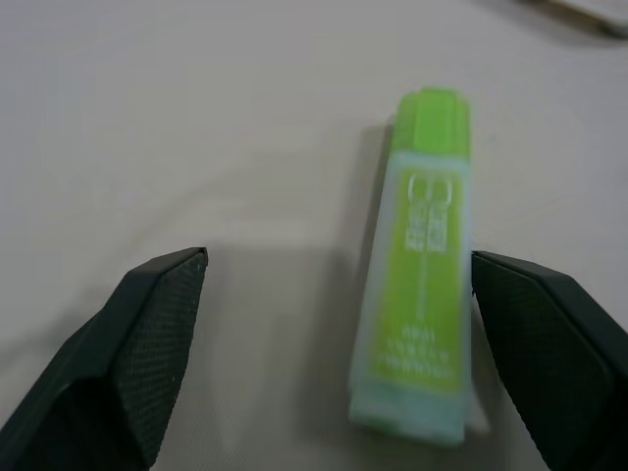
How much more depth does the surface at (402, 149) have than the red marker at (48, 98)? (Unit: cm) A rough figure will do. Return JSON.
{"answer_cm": null}

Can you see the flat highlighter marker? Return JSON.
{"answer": true}

